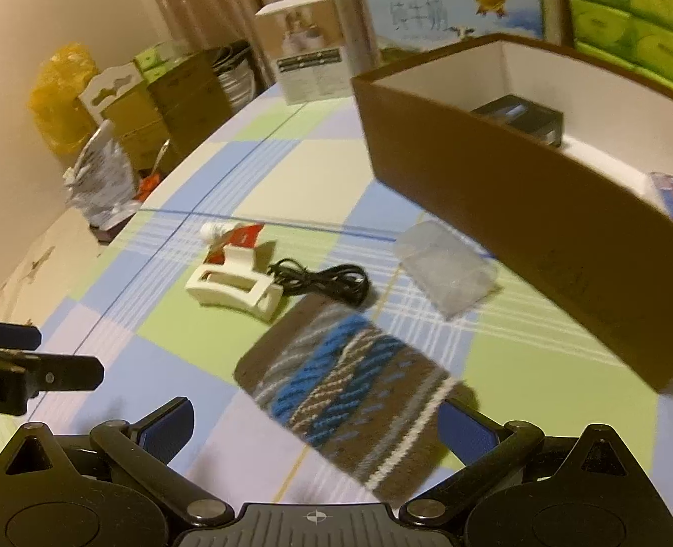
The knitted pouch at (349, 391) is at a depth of 218 millimetres.
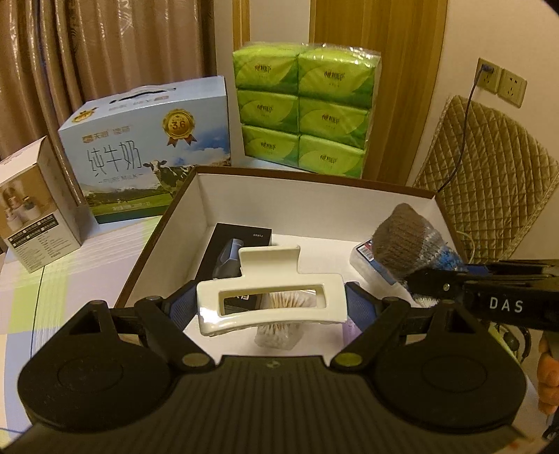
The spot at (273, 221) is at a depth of 390 millimetres.
